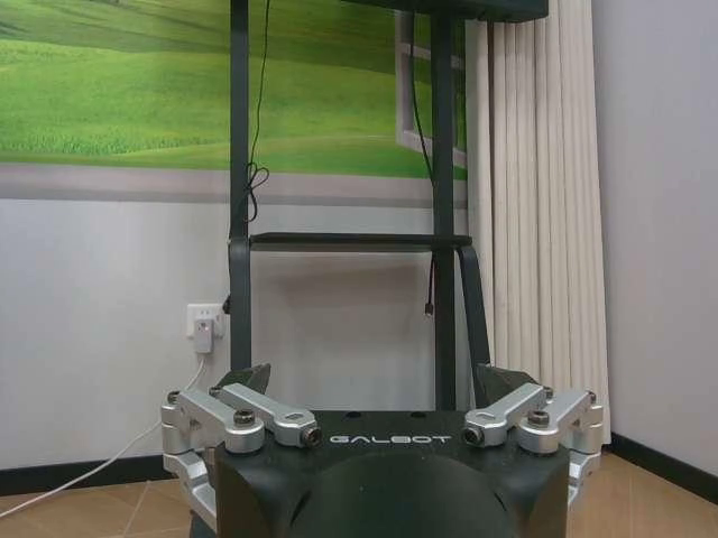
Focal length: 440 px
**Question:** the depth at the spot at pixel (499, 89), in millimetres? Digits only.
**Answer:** 1152

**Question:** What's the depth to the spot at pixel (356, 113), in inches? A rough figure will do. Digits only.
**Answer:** 47

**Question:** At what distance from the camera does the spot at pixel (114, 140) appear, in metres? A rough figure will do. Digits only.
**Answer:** 1.06

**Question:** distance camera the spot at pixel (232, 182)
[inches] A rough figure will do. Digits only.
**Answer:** 39

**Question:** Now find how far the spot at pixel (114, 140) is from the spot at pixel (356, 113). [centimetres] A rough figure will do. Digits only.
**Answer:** 61

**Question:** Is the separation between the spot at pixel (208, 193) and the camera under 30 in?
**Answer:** no

